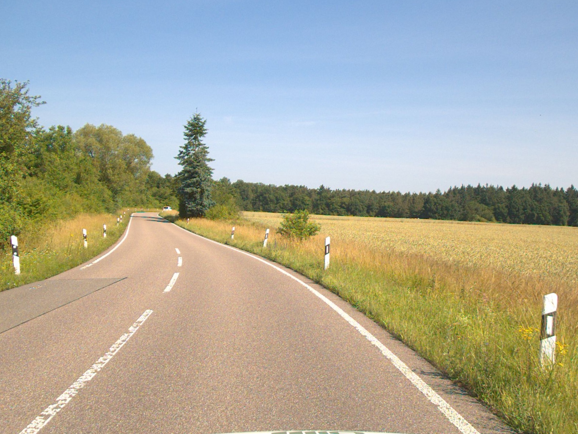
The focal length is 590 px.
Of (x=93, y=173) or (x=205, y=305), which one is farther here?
(x=93, y=173)

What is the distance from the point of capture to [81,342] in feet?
23.8

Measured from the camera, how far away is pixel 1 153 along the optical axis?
20.9m

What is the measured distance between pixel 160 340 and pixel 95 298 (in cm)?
411

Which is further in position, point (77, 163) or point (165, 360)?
point (77, 163)

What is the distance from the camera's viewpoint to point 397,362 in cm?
624

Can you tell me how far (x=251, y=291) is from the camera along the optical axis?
38.9 ft

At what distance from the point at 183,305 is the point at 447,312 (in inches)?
173

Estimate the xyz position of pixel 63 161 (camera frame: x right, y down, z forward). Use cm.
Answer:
(-2513, -591, 6511)

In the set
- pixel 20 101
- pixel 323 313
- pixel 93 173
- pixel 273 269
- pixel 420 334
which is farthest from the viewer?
pixel 93 173

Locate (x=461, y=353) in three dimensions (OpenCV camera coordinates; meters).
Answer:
(1.69, 1.28, 5.75)

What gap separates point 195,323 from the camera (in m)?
8.42

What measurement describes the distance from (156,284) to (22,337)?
586 cm

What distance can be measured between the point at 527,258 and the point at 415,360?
22259 mm

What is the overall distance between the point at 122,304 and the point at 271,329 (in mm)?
3626

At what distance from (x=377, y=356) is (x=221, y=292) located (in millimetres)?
5871

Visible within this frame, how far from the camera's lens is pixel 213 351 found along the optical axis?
6714mm

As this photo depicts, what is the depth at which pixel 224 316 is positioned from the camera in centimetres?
897

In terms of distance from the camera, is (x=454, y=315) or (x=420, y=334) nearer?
(x=420, y=334)

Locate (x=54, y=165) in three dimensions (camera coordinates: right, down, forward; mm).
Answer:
(-25964, -5459, 64649)

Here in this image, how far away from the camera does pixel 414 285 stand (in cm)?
1294

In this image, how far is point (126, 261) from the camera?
780 inches

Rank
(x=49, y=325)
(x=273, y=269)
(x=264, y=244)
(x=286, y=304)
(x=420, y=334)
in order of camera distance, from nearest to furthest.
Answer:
1. (x=420, y=334)
2. (x=49, y=325)
3. (x=286, y=304)
4. (x=273, y=269)
5. (x=264, y=244)
